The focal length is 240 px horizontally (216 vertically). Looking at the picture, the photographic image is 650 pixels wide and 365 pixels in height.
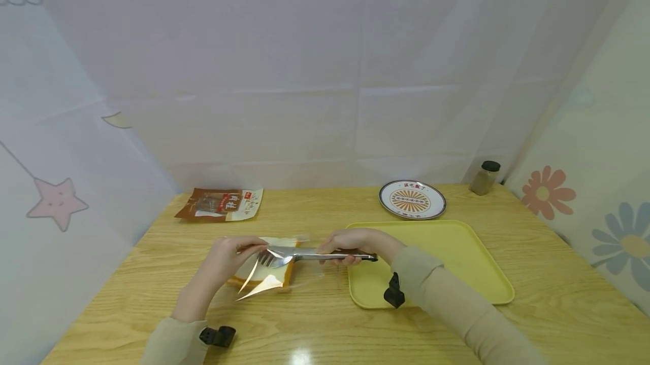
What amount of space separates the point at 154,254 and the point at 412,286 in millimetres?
528

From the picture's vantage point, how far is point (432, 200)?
2.174 ft

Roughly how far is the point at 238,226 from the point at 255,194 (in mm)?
141

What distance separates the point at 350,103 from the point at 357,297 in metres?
0.44

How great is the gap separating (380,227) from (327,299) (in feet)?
0.66

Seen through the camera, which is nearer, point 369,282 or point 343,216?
point 369,282

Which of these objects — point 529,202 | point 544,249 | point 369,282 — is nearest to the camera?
point 369,282

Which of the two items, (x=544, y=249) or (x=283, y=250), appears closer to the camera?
(x=283, y=250)

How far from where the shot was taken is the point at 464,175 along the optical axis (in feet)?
2.35

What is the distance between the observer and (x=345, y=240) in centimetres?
42.1

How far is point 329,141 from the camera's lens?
1.983ft

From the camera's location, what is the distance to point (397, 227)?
1.802 feet

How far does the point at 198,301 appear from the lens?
1.096ft

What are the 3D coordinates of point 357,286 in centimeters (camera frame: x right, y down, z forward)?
(4.6, 21.8, 45.4)

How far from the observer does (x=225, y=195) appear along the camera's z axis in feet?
2.22

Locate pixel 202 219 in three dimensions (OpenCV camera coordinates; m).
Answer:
(-0.326, 0.104, 0.607)

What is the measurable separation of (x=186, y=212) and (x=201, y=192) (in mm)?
83

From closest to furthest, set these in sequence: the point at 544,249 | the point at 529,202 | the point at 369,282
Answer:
1. the point at 369,282
2. the point at 544,249
3. the point at 529,202

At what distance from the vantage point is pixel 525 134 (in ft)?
2.06

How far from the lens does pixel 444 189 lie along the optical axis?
27.79 inches

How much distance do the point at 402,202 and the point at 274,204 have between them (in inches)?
13.91

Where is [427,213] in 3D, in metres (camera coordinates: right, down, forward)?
(0.244, 0.089, 0.623)
